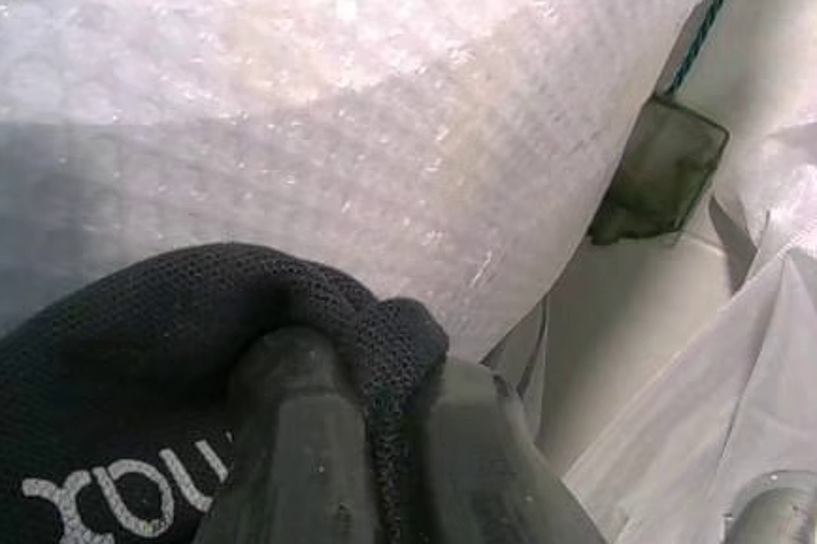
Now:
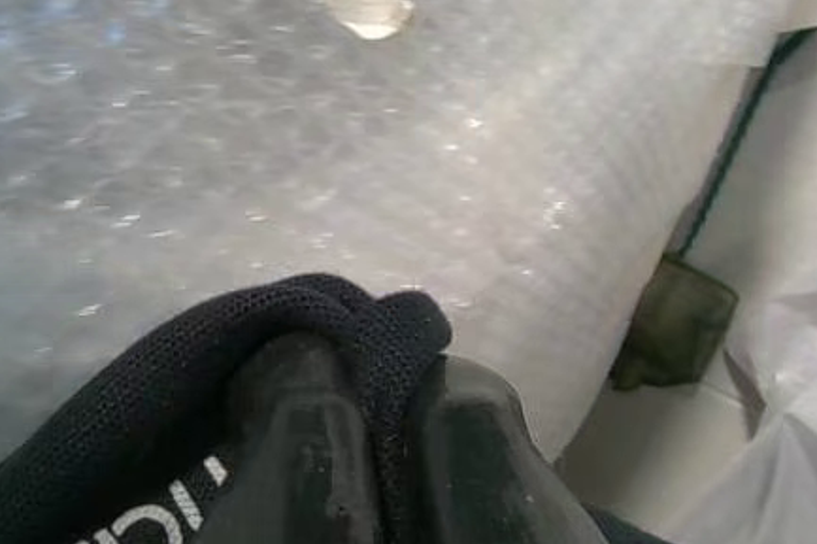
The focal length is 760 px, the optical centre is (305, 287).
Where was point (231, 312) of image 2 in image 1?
moved
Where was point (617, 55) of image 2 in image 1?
out of view
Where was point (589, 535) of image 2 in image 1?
on the gripper
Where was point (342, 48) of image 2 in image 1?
out of view
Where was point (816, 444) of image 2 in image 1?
[815, 279]
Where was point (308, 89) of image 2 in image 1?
out of view
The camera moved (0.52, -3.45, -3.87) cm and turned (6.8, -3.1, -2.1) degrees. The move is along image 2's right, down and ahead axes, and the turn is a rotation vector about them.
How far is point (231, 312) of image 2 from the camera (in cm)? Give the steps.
Same point in image 1: it moved, so can't triangulate
Depth by eye: about 9.4 cm
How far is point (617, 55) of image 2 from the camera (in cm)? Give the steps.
Same point in image 1: out of view, so can't triangulate
Depth by eye: about 20.8 cm
